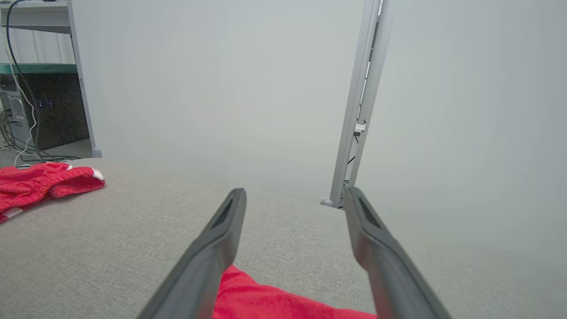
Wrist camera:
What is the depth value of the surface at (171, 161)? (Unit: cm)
~91.5 cm.

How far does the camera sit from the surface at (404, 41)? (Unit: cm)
~60.6 cm.

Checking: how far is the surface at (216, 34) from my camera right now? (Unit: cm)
~74.2 cm.

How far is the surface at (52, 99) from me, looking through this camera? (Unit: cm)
~144.7 cm.

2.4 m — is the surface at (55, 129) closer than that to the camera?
Yep.

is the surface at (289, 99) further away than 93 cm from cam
Nope.

